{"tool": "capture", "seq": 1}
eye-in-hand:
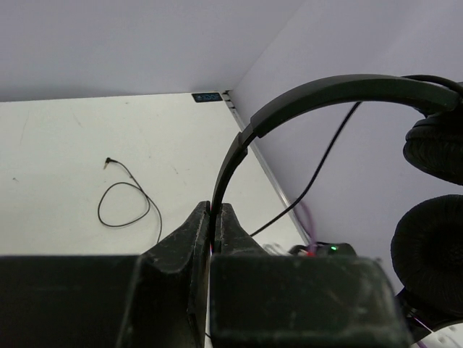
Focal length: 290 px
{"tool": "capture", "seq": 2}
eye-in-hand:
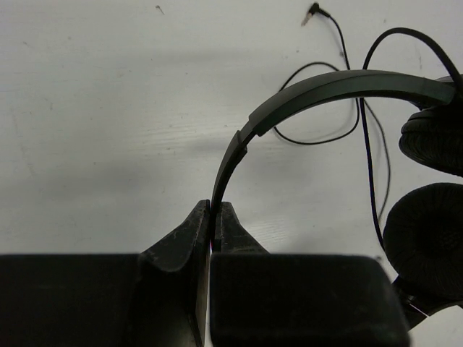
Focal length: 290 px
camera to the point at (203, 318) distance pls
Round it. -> 4 inches
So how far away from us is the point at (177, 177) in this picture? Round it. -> 11 inches
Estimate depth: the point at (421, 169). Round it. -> 14 inches
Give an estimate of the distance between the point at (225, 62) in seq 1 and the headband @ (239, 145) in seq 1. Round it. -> 29 inches
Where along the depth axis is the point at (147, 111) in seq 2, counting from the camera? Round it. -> 11 inches
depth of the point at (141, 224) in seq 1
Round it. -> 23 inches
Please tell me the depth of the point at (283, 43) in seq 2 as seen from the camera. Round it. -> 12 inches
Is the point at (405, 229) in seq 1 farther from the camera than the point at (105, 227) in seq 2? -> no
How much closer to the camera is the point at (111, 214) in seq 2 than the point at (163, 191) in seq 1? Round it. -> 15 inches
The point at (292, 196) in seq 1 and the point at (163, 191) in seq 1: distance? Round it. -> 17 inches
